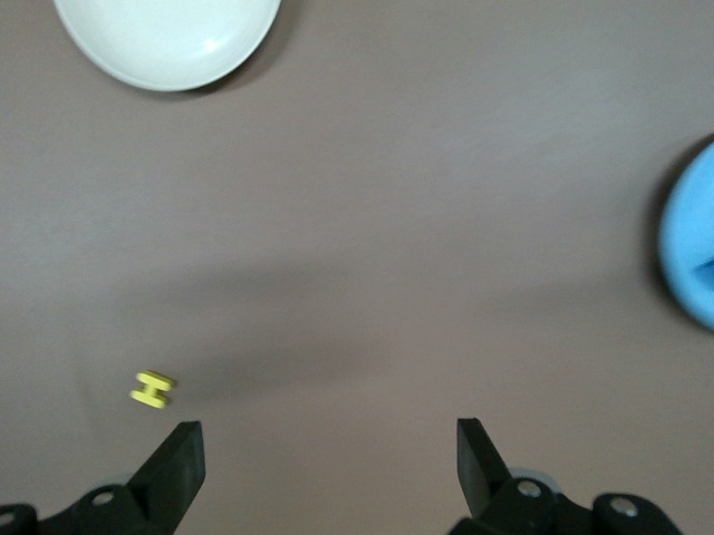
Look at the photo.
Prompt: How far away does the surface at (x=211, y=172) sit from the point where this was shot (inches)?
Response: Close to 15.8 inches.

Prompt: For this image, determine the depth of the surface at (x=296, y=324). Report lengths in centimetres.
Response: Roughly 42.1 centimetres from the viewpoint.

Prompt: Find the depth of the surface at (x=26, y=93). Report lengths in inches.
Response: Roughly 15.7 inches.

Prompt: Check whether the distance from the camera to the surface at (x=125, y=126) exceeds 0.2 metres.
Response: yep

